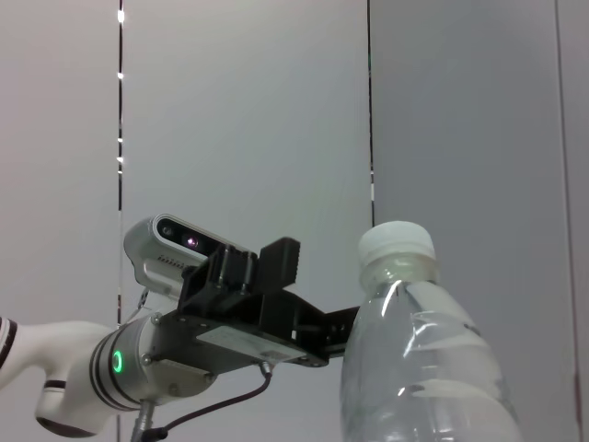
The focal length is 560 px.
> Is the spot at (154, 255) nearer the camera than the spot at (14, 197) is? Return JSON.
{"value": true}
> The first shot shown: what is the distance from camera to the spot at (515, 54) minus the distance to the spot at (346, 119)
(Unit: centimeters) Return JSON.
{"value_cm": -28.9}
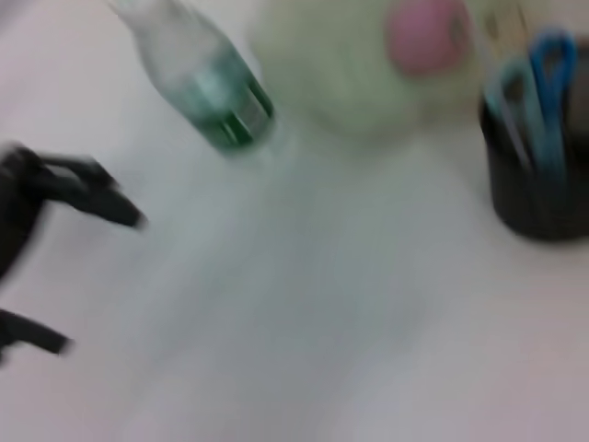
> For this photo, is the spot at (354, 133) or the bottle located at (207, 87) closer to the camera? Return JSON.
{"value": "bottle located at (207, 87)"}
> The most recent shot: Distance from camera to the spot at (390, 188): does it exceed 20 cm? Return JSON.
{"value": true}
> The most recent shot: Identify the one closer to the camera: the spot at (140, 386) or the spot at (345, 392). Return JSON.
{"value": "spot at (345, 392)"}
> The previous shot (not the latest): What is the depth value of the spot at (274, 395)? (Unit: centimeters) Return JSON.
{"value_cm": 84.7}
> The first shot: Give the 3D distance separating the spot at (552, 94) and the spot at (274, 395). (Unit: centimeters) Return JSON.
{"value_cm": 56.2}
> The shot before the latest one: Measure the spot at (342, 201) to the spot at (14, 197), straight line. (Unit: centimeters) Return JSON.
{"value_cm": 47.3}
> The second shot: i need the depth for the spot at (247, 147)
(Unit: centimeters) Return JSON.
{"value_cm": 43.5}
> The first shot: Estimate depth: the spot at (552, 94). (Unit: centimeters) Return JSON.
{"value_cm": 58.1}
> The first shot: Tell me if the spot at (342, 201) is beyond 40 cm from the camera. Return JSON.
{"value": true}
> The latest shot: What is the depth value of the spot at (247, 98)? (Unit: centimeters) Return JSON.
{"value_cm": 40.2}
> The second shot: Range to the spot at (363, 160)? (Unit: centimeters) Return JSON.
{"value_cm": 42.7}
